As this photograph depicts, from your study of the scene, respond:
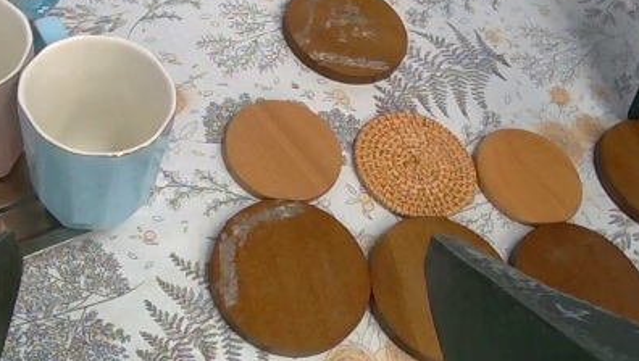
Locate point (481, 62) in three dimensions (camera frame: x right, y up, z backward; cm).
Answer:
(14.3, 10.7, -64.3)

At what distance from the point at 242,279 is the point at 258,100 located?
15.3 centimetres

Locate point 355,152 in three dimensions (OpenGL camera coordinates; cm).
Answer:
(2.6, 2.2, -54.0)

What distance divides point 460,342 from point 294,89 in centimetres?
44.3

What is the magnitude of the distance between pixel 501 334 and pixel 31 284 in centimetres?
36.8

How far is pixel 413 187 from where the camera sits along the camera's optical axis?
539mm

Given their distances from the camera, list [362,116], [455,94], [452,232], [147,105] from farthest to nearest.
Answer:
[455,94]
[362,116]
[452,232]
[147,105]

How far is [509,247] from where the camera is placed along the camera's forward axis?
0.543m

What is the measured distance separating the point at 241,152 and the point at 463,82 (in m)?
0.225

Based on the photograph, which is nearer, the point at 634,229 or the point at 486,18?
the point at 634,229

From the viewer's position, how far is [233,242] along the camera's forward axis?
461 mm

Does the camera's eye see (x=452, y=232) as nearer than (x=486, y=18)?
Yes

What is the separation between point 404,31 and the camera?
2.023ft

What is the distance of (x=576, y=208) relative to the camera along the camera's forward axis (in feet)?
1.884

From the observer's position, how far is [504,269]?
0.125m

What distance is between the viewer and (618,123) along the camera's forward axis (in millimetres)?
638

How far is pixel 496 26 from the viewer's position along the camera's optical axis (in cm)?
67.4

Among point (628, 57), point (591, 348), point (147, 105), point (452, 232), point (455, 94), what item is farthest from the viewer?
point (628, 57)

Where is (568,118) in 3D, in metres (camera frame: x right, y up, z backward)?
(0.215, 0.055, -0.636)

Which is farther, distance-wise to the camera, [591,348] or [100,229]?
[100,229]

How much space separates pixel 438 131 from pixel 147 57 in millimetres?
276

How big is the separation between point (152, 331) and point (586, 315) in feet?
1.178

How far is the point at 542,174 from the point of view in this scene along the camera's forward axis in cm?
58.2
